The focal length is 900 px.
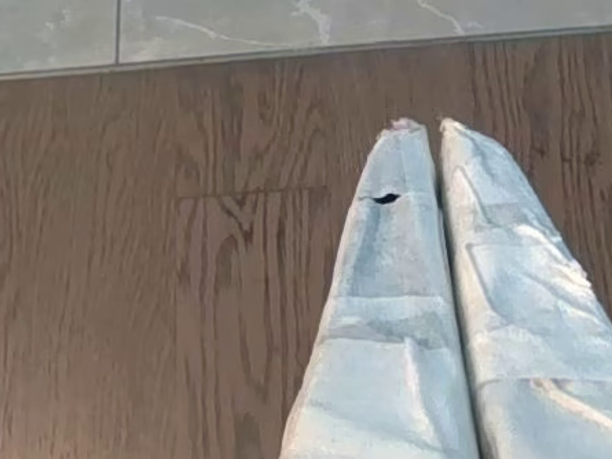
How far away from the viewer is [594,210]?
2.397 ft

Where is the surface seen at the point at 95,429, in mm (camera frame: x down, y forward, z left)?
(154, 704, 162)

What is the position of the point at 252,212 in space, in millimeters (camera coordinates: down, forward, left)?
(-14, 752, 45)

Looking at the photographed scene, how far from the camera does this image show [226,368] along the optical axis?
712 millimetres

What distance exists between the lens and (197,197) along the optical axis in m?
0.76

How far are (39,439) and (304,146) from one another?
1.037 feet

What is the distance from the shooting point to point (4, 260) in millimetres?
754

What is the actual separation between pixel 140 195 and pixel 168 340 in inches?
5.03

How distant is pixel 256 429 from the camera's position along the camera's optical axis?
0.69 metres

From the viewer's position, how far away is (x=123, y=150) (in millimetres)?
780

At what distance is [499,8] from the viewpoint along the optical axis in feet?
2.62

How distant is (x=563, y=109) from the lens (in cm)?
76.2

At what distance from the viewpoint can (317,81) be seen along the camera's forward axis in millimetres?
789

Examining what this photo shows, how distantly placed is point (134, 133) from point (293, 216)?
0.16 m

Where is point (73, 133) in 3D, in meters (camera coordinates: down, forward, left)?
(-0.083, 0.788, 0.202)
